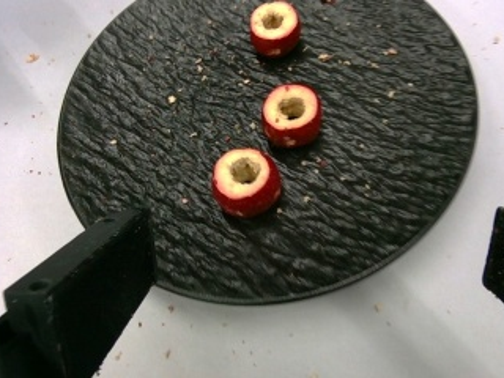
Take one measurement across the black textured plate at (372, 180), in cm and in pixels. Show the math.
Real span ≈ 19.5 cm
Edges: (59, 151), (471, 151)
Span in pixels = 471 - 59 = 412 px
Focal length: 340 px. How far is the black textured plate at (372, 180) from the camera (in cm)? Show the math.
Depth = focal length · real span / span in pixels = 340 · 19.5 / 412 = 16.1 cm
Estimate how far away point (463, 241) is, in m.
0.16
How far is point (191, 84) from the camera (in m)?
0.20
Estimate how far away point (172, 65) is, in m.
0.20
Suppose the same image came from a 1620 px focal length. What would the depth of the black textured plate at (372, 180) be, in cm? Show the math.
Depth = focal length · real span / span in pixels = 1620 · 19.5 / 412 = 76.7 cm
